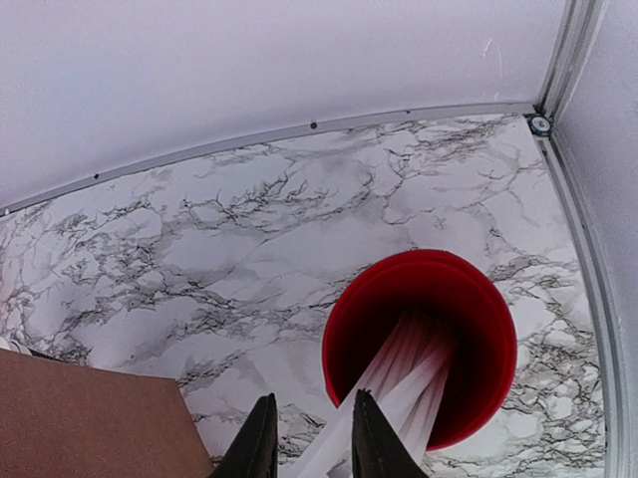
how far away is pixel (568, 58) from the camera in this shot 11.8 in.
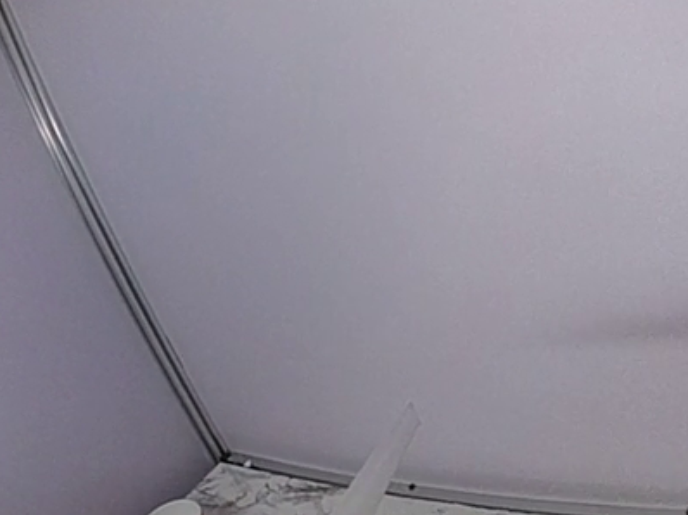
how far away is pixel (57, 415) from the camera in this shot 35.0 in.
